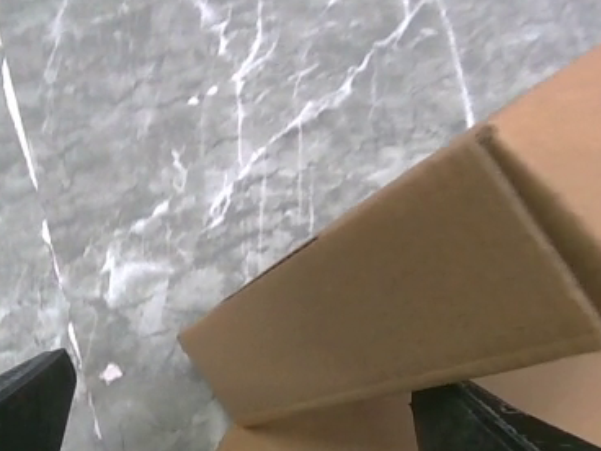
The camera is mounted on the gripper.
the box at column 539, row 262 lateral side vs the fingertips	Right.
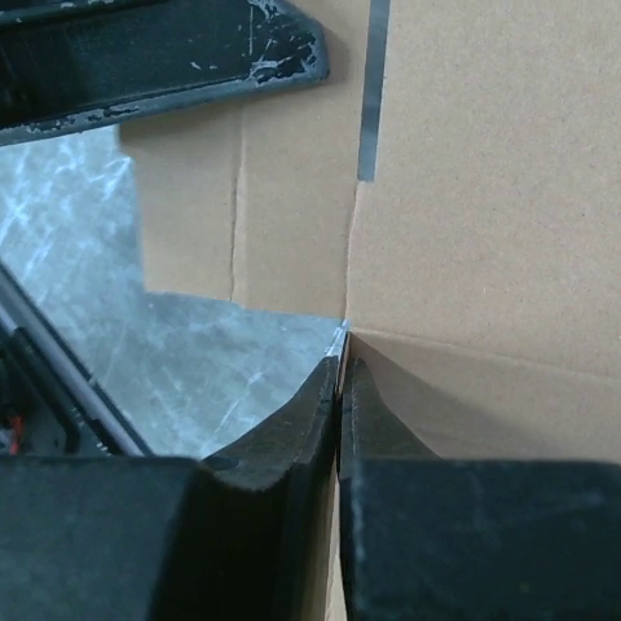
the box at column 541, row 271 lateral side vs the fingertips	Right.
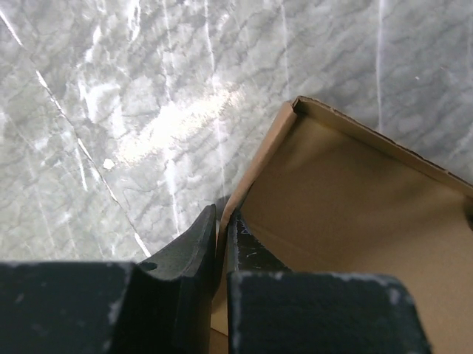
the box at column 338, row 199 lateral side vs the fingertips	Right.
